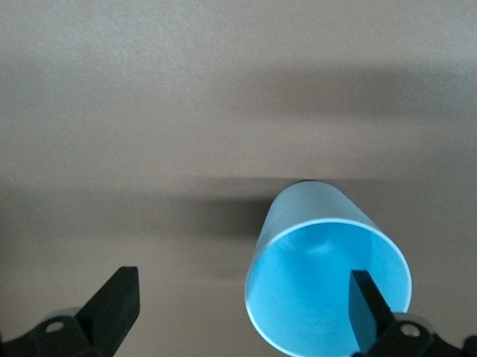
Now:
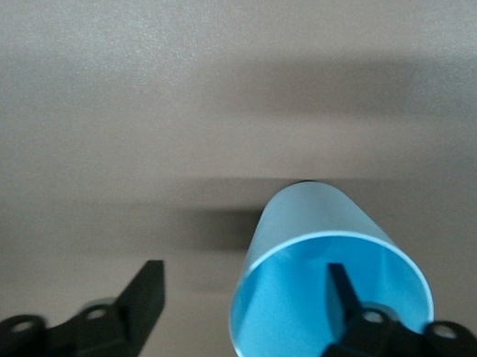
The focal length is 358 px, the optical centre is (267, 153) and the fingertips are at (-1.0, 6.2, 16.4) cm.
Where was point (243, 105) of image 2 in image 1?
[253, 114]
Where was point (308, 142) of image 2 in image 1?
[309, 146]
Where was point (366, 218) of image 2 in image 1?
[361, 213]
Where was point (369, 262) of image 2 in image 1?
[361, 249]
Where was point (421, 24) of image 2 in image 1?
[407, 47]
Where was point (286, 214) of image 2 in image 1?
[291, 207]
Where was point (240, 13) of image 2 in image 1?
[253, 36]
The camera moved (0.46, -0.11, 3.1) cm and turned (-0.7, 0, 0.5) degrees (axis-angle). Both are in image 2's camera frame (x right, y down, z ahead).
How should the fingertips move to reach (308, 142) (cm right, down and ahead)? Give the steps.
Match in image 1: (309, 146)
Lens distortion: small
Corrected for the turn = (309, 146) rotated by (0.7, 0, -0.5) degrees = (309, 141)
Parallax in x = 309 - 308 = 1 px, too small to triangulate
Depth by eye ≈ 20.1 cm
Right of the camera = (x - centre x) · depth / focal length = (308 - 267) · 20.1 / 358 = 2.3 cm
Down from the camera = (y - centre y) · depth / focal length = (142 - 153) · 20.1 / 358 = -0.6 cm
From the fingertips = (right, down, depth) - fingertips = (2.3, -0.6, 20.1) - (-1.0, 6.2, 16.4) = (3.3, -6.8, 3.7) cm
Would the fingertips close on that exact spot? no
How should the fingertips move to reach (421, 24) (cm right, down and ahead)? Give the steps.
Match in image 1: (407, 47)
Lens distortion: small
Corrected for the turn = (407, 47) rotated by (0.7, 0, -0.5) degrees = (407, 41)
Parallax in y = 41 - 24 = 17 px
Pixels from centre = 41 - 153 = -112 px
Depth = (focal length · move down - pixels from centre · move ahead) / parallax = (358 · (-0.11) - (-112) · 3.1) / 17 = (-39.38 - (-347.2)) / 17 = 307.82 / 17 = 18.1 cm
Right of the camera = (x - centre x) · depth / focal length = (421 - 267) · 18.1 / 358 = 7.8 cm
Down from the camera = (y - centre y) · depth / focal length = (24 - 153) · 18.1 / 358 = -6.5 cm
From the fingertips = (right, down, depth) - fingertips = (7.8, -6.5, 18.1) - (-1.0, 6.2, 16.4) = (8.8, -12.7, 1.7) cm
Would the fingertips close on that exact spot? no
